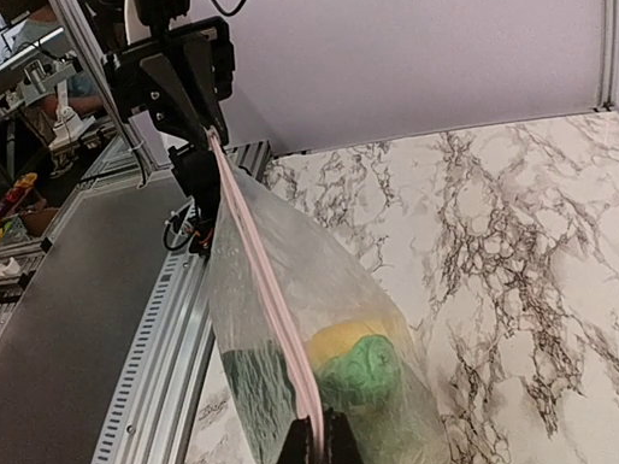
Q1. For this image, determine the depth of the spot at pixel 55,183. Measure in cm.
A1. Roughly 314 centimeters.

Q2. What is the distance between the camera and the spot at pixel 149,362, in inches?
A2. The depth is 20 inches.

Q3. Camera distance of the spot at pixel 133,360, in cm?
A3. Its depth is about 53 centimeters.

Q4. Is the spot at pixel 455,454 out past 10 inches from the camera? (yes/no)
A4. yes

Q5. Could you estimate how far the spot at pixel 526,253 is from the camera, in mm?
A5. Maybe 478 millimeters.

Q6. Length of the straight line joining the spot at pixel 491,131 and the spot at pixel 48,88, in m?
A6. approx 1.01 meters

